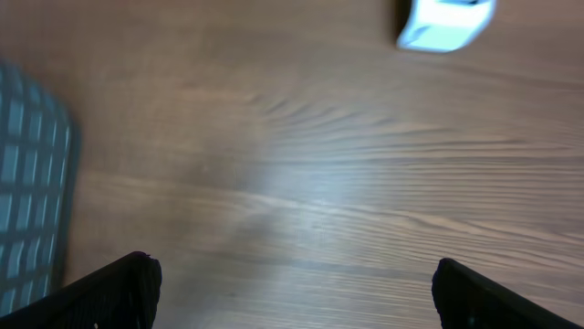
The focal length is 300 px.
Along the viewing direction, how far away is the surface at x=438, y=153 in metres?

Roughly 0.392 meters.

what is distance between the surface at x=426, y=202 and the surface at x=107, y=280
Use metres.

About 0.377 meters.

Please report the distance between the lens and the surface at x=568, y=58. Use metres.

Somewhere near 0.439 meters.

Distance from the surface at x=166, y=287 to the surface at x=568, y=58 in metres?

They're about 0.638 meters apart.

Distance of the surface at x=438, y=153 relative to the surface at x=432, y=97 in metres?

roughly 0.078 meters

